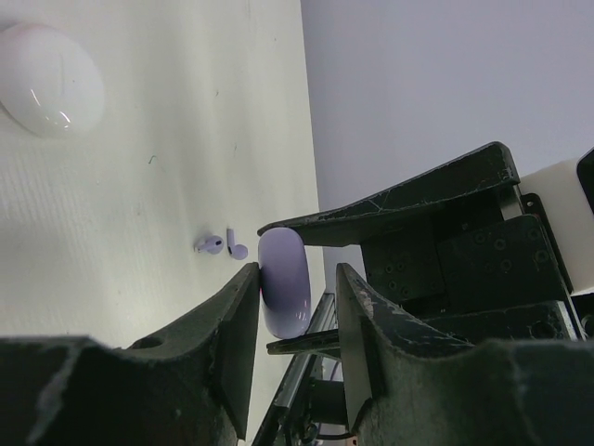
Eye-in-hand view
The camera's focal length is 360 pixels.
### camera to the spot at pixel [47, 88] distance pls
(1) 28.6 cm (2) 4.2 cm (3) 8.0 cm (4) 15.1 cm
(4) 15.1 cm

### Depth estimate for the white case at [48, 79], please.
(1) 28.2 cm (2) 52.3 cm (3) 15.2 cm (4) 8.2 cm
(3) 15.2 cm

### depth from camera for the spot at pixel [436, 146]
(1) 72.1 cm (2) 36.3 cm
(1) 72.1 cm

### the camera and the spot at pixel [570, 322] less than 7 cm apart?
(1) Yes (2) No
(2) No

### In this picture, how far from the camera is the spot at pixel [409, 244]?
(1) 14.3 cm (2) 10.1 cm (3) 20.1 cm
(3) 20.1 cm

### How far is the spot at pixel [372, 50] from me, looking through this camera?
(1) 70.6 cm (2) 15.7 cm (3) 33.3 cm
(1) 70.6 cm

